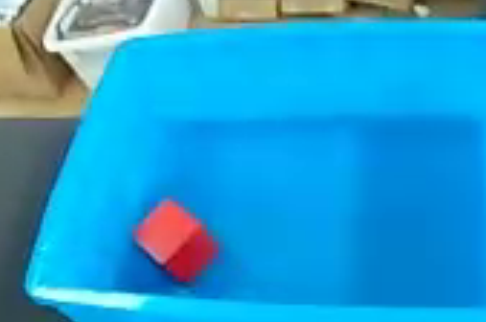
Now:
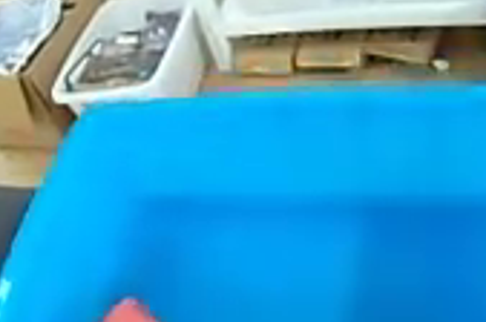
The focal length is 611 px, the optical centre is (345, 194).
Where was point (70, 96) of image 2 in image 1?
[61, 44]
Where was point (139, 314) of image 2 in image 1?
[177, 212]
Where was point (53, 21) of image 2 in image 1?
out of view
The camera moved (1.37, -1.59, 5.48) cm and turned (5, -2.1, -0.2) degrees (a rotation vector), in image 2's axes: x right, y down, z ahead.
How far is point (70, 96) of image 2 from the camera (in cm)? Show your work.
Match in image 1: (61, 44)
Lens distortion: too large to triangulate
Estimated depth: about 133.5 cm
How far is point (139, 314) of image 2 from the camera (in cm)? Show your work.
Match in image 1: (177, 212)
Lens distortion: too large to triangulate
Estimated depth: about 25.4 cm
